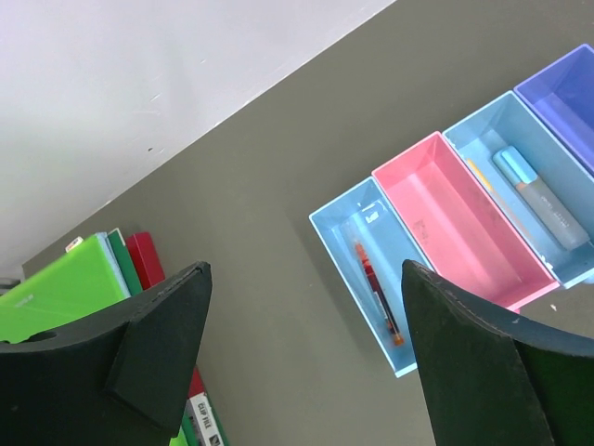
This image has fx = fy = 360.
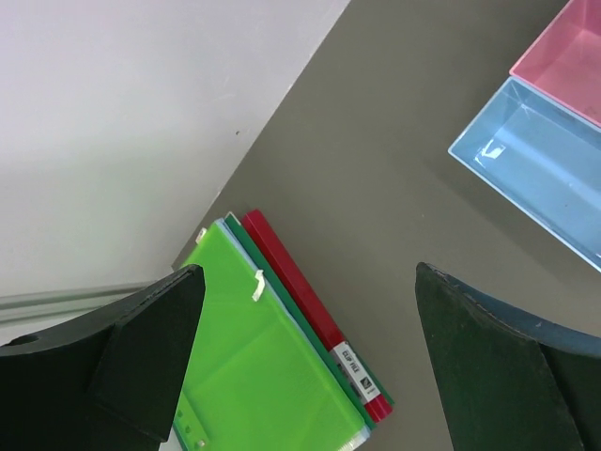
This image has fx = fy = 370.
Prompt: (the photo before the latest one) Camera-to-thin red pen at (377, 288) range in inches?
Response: 15.2 inches.

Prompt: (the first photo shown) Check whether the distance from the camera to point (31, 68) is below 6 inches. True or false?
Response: false

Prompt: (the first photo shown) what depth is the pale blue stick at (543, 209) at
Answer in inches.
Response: That's 13.9 inches.

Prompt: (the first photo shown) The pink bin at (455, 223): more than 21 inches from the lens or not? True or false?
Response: false

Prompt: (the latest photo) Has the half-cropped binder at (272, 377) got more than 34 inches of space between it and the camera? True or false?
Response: false

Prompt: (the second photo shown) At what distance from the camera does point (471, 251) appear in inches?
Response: I'd estimate 14.6 inches.

